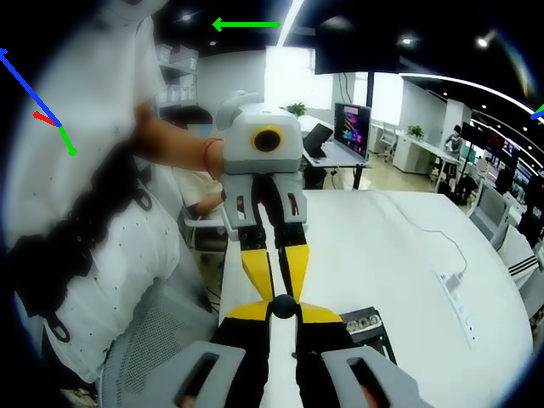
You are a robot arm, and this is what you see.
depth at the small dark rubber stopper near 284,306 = 0.12 metres
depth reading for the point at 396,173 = 3.01 metres
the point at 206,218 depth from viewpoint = 0.89 metres
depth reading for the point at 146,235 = 0.18 metres
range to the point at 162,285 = 0.22 metres
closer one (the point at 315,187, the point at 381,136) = The point at 315,187
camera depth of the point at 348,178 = 2.55 metres
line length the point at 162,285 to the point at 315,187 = 2.03 metres
